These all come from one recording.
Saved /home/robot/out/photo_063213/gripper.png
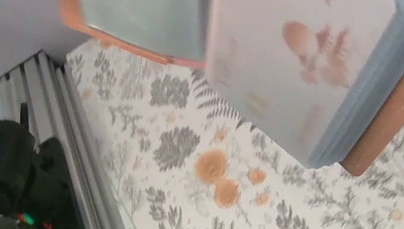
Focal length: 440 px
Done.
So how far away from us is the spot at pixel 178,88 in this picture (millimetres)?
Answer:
594 millimeters
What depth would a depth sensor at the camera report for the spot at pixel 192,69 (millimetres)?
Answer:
602 millimeters
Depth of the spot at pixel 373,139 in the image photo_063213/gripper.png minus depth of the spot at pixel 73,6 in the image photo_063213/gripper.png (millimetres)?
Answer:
-49 millimeters
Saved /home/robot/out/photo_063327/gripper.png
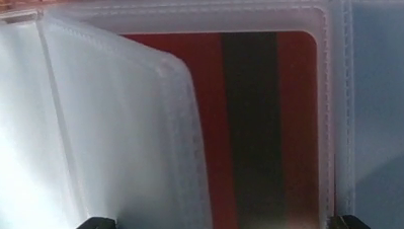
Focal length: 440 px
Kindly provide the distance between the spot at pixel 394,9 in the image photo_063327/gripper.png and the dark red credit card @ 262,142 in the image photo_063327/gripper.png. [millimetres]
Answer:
34 millimeters
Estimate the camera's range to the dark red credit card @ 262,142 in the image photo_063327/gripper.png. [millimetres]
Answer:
86 millimeters
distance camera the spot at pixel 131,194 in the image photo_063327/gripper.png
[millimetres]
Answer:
91 millimeters
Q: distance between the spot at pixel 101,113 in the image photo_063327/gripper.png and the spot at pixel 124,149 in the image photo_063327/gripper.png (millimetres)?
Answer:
9 millimeters
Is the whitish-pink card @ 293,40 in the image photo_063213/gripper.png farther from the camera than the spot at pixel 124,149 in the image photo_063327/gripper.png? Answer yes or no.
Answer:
yes
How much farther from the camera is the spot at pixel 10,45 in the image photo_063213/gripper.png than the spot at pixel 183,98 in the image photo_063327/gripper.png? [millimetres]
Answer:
655 millimeters
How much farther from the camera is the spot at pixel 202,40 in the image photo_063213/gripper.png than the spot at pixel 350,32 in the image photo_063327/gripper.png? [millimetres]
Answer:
87 millimeters
